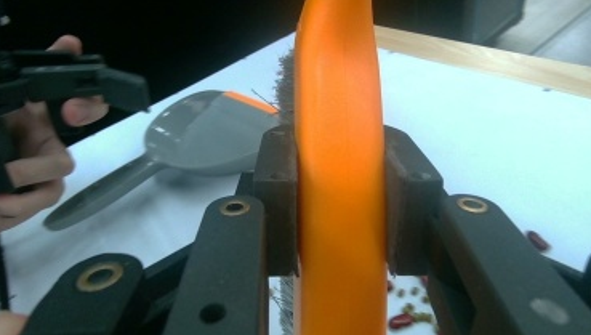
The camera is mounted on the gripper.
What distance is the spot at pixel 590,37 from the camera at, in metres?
1.640
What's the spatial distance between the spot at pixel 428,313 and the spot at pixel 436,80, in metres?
0.282
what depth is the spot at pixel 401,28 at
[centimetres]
139.2
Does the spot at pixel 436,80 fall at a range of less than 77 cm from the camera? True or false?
True.
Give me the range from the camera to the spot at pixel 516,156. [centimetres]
29.1
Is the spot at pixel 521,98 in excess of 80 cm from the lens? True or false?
False.
